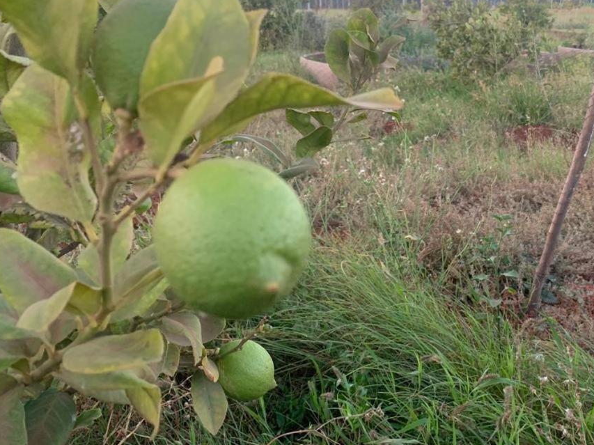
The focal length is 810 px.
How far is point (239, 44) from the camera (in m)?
0.32
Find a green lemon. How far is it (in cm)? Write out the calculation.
Location: (232, 238)
Edge pixels: (196, 166), (265, 309)
Apparent size = √((265 − 196)² + (309 − 166)²) = 159 px
Actual size ≈ 6.2 cm
Depth = focal length × actual size / apparent size = 810 × 6.2 / 159 = 31.6 cm
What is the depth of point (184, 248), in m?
0.32
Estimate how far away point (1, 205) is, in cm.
42.7
